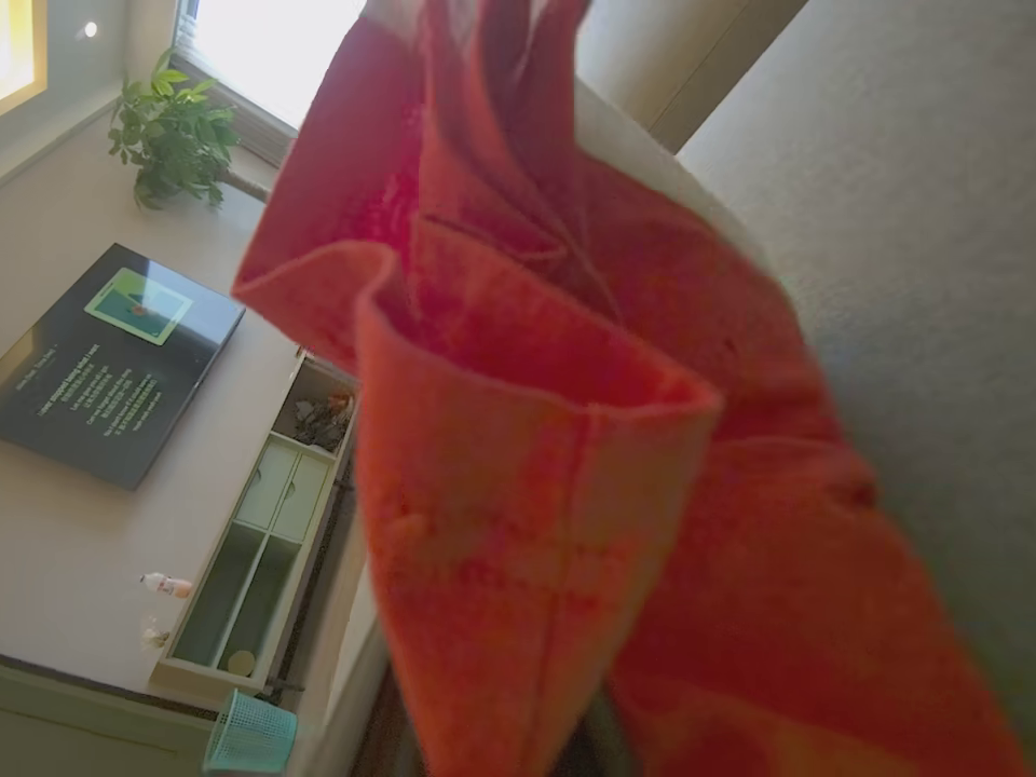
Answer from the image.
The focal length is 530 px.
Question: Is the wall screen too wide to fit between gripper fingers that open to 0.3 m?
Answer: yes

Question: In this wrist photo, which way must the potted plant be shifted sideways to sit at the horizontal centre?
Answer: right

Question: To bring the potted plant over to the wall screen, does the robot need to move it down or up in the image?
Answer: down

